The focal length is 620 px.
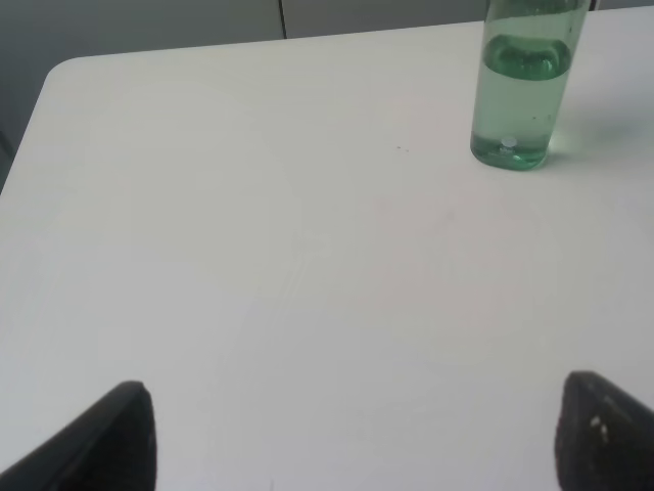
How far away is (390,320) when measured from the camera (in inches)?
17.43

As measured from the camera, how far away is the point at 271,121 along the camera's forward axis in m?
0.577

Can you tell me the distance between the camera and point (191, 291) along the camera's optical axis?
0.463 meters

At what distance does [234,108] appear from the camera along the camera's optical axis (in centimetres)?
58.8

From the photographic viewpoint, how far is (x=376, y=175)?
0.531 m

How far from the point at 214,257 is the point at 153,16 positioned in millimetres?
414

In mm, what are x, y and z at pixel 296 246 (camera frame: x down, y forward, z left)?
(-2, 486, 28)

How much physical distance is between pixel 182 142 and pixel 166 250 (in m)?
0.122

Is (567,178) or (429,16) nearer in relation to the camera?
(567,178)

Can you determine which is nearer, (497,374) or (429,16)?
(497,374)

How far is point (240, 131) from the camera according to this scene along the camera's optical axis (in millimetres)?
569

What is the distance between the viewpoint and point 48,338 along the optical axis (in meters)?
0.442

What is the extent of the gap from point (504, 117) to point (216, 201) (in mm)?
243

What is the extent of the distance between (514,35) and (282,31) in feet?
1.335

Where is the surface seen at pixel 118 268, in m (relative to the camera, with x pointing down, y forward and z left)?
(0.015, 0.477, 0.164)

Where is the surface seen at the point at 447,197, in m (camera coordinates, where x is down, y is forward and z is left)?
(-0.042, 0.513, -0.095)

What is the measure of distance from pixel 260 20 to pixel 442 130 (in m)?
0.324

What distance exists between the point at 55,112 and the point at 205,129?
5.78 inches

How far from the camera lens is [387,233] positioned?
492 mm

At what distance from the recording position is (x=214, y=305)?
45.5 cm
